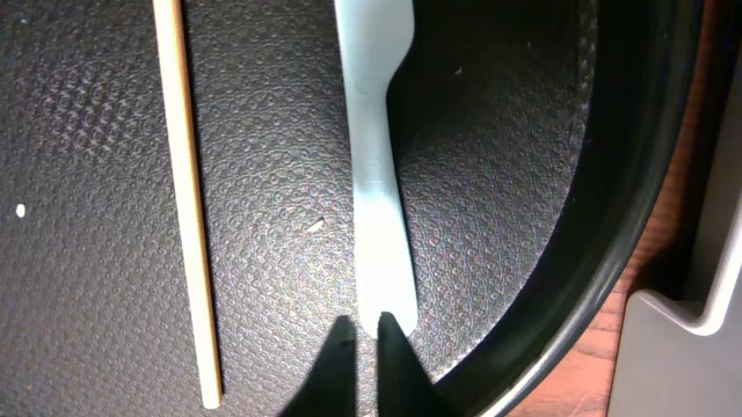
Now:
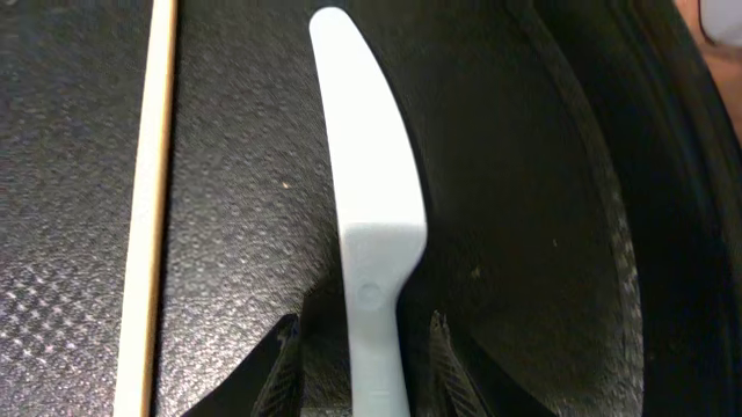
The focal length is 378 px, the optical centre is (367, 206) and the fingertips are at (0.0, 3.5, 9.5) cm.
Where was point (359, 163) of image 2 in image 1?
out of view
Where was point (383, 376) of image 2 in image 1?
[374, 150]
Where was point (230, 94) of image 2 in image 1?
out of view
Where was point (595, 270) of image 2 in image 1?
[557, 66]
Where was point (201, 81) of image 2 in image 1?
out of view
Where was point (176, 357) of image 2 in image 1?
[214, 143]
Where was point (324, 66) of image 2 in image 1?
out of view
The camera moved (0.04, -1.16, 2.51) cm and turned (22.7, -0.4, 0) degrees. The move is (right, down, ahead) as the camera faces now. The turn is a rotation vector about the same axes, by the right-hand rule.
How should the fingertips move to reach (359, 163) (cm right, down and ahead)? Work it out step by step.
Same point in image 1: out of view, so can't triangulate
Depth ≈ 10.0 cm
Right of the camera = (x - centre x) * depth / focal length = (359 - 367) * 10.0 / 378 = -0.2 cm
Down from the camera = (y - centre y) * depth / focal length = (163 - 206) * 10.0 / 378 = -1.1 cm
From the fingertips = (right, down, depth) - fingertips = (-0.2, -1.1, 10.0) - (0.0, 3.5, 9.5) = (-0.2, -4.6, 0.5) cm
Would closing now pinch that exact spot? no
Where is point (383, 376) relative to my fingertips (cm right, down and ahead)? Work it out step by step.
Same point in image 1: (374, 150)
Lens distortion: small
Without the rotation = (374, 150) rotated by (-22.7, 0.4, 0) degrees = (377, 302)
Parallax in y = 302 - 376 = -74 px
Pixels from centre = 302 - 206 = 96 px
Depth = (focal length * move down - pixels from centre * move ahead) / parallax = (378 * (-1.16) - 96 * 2.51) / (-74) = (-438.48 - 240.96) / (-74) = -679.44 / (-74) = 9.2 cm
Right of the camera = (x - centre x) * depth / focal length = (383 - 367) * 9.2 / 378 = 0.4 cm
Down from the camera = (y - centre y) * depth / focal length = (376 - 206) * 9.2 / 378 = 4.1 cm
From the fingertips = (right, down, depth) - fingertips = (0.4, 4.1, 9.2) - (0.0, 3.5, 9.5) = (0.4, 0.6, -0.3) cm
Would closing now pinch that exact spot? yes
